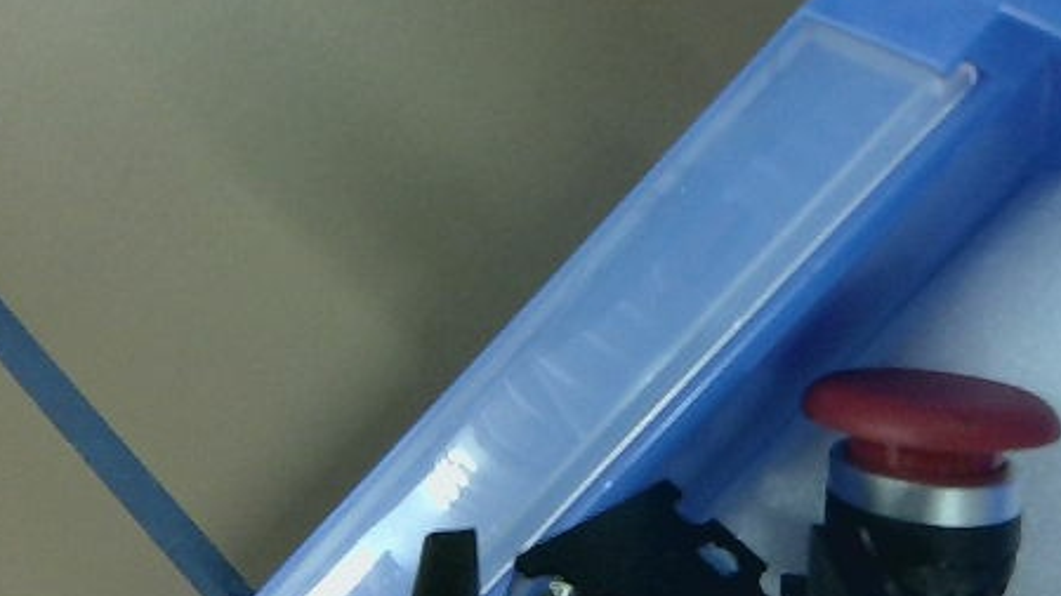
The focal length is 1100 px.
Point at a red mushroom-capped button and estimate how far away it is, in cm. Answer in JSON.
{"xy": [934, 427], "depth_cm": 16.2}
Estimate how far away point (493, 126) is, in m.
0.236
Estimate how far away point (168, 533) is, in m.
0.250
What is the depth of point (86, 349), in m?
0.251
